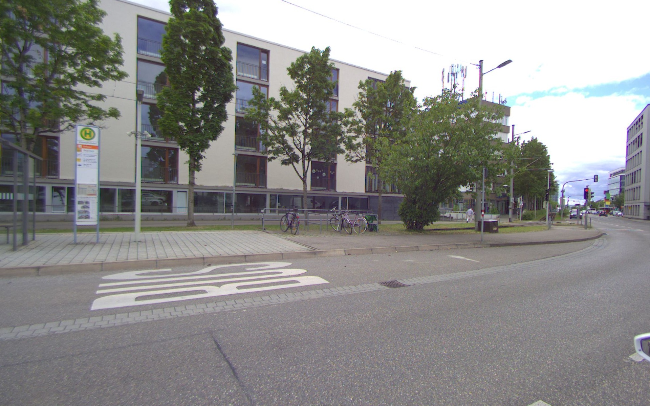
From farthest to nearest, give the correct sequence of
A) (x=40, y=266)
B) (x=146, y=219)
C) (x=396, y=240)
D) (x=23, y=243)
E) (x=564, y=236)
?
(x=146, y=219), (x=564, y=236), (x=396, y=240), (x=23, y=243), (x=40, y=266)

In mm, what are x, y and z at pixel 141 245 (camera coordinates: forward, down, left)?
(8675, 1006, 4857)

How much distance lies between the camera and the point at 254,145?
1135 inches

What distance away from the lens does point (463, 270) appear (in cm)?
834

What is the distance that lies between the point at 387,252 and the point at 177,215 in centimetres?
1685

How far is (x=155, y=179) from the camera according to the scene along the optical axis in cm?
2262

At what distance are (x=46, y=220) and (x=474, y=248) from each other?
20846 millimetres

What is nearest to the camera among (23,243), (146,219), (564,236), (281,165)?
(23,243)

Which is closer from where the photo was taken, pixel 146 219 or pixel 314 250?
pixel 314 250

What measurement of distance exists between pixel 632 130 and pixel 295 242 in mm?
89567

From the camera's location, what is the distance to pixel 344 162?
30280mm

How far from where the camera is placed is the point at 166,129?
16.6 m

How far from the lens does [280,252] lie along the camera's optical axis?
8.85 metres

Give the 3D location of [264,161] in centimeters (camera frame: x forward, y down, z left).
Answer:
(2647, -336, 500)

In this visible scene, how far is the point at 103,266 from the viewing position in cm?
687

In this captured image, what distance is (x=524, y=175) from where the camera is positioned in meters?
52.4

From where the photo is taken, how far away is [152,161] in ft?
81.4

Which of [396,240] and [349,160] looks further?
[349,160]

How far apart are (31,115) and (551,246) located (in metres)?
23.0

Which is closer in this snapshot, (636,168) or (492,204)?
(492,204)

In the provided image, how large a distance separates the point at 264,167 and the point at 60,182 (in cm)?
1280

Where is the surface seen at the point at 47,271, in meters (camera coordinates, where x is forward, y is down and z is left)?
(6.34, 1.20, 5.33)

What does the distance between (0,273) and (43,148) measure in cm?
1795
